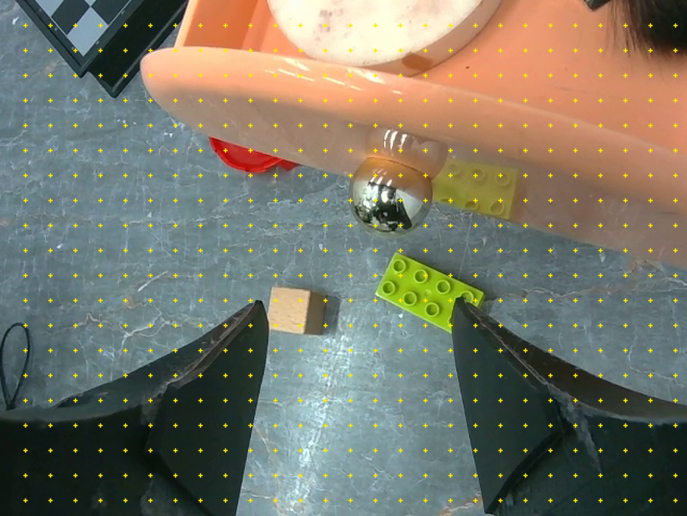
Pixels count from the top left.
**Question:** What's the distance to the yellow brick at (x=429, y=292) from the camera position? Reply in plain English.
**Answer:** The yellow brick at (x=429, y=292) appears at a camera distance of 0.295 metres.

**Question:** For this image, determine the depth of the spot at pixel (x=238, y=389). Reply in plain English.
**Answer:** The camera depth at the spot at pixel (x=238, y=389) is 0.114 metres.

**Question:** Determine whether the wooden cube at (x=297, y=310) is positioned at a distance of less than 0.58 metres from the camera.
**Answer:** yep

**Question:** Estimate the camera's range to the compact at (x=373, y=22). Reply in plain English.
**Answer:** The distance between the lens and the compact at (x=373, y=22) is 0.151 metres.

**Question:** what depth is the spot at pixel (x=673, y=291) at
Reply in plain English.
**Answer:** The spot at pixel (x=673, y=291) has a depth from the camera of 0.263 metres.

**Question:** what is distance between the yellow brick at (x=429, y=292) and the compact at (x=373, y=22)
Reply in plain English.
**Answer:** As the crow flies, the yellow brick at (x=429, y=292) to the compact at (x=373, y=22) is 0.180 metres.

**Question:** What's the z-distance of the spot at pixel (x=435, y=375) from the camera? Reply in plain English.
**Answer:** The spot at pixel (x=435, y=375) has a depth from the camera of 0.303 metres.

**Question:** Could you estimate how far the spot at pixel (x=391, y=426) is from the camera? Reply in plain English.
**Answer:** The spot at pixel (x=391, y=426) sits 0.308 metres from the camera.

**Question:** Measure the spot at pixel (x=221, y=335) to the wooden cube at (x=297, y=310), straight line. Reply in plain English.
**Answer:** The distance of the spot at pixel (x=221, y=335) from the wooden cube at (x=297, y=310) is about 0.203 metres.

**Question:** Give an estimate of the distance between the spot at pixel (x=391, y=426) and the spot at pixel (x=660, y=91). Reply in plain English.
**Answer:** The segment joining the spot at pixel (x=391, y=426) and the spot at pixel (x=660, y=91) has a length of 0.248 metres.

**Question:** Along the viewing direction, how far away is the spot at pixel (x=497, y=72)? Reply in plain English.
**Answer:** The spot at pixel (x=497, y=72) lies at roughly 0.146 metres from the camera.

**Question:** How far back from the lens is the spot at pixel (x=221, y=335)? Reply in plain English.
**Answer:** The camera is separated from the spot at pixel (x=221, y=335) by 0.112 metres.

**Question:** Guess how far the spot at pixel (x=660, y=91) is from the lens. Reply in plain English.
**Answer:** The picture puts the spot at pixel (x=660, y=91) at a depth of 0.128 metres.

